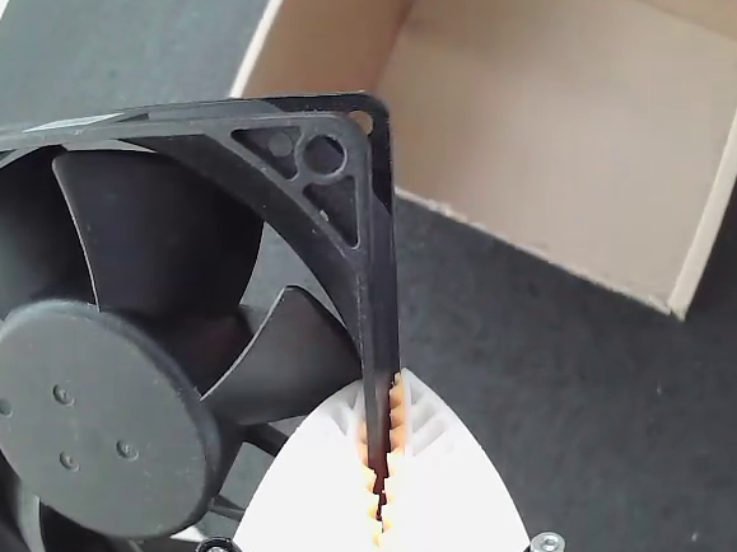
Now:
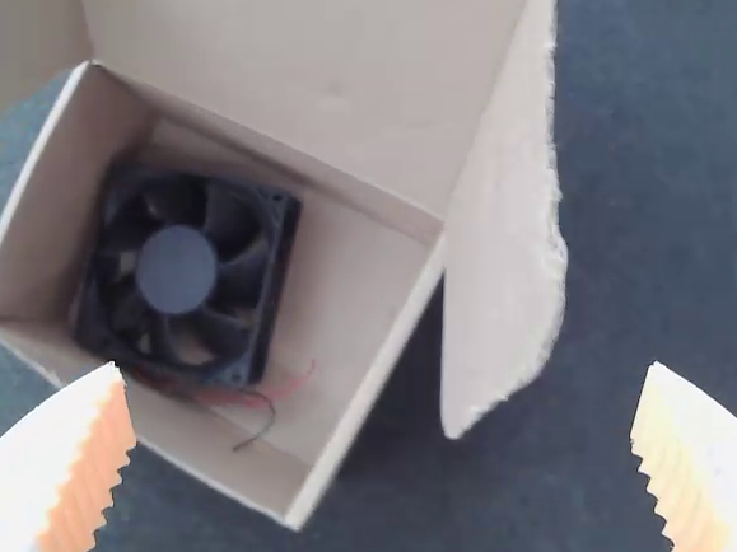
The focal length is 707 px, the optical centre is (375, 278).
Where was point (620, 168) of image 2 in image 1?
out of view
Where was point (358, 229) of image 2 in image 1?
[669, 33]
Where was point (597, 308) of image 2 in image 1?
out of view
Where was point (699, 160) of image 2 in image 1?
out of view
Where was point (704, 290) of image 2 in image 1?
out of view
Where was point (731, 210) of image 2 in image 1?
out of view
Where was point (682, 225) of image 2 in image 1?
out of view
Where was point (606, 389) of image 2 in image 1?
out of view
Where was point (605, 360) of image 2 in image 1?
out of view
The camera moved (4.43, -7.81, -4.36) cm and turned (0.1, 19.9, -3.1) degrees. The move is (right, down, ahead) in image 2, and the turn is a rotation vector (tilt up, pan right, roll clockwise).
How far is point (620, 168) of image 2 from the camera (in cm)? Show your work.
Match in image 1: out of view, so can't triangulate
Depth ≈ 33.0 cm
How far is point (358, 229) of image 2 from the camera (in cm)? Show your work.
Match in image 1: (669, 33)
Lens distortion: too large to triangulate
Depth ≈ 33.3 cm
